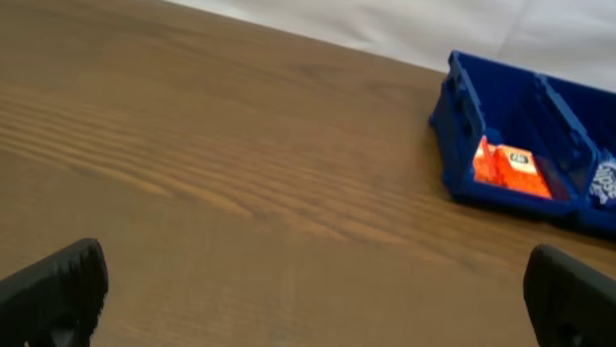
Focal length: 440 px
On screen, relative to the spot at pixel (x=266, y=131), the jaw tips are lower.
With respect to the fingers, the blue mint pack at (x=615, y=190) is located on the right.
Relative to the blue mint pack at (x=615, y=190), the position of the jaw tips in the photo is lower.
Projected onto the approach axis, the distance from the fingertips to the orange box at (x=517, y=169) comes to 26.1 centimeters.
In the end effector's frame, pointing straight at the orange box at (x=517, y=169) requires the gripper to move down.
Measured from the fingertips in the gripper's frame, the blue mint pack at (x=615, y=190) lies 25.6 centimeters to the right, 15.9 centimeters down and 25.3 centimeters forward.
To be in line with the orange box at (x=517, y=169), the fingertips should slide 17.1 centimeters to the right.
